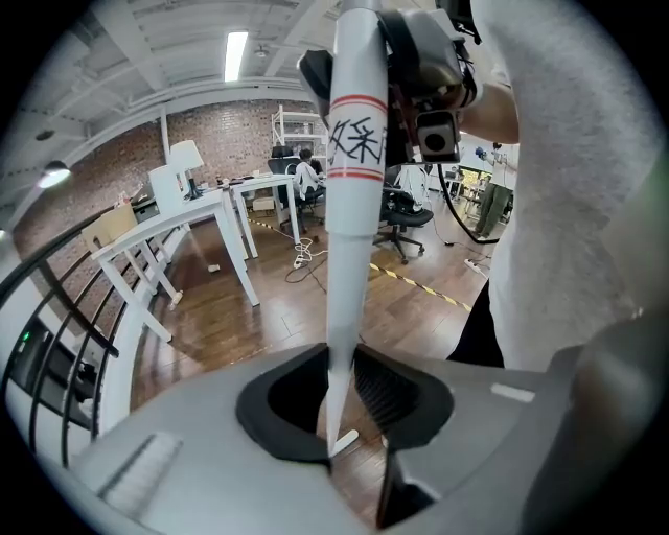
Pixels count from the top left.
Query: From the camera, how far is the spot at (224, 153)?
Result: 2.36 meters.
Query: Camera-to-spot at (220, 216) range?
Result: 0.69 meters.
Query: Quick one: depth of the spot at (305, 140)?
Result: 3.10 meters.
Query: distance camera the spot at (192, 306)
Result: 1.03 meters.
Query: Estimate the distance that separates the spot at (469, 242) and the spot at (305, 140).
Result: 3.91 meters.
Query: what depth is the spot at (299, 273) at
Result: 1.40 meters.
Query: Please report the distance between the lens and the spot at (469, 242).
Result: 1.92 meters.
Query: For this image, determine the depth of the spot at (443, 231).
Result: 2.21 meters.
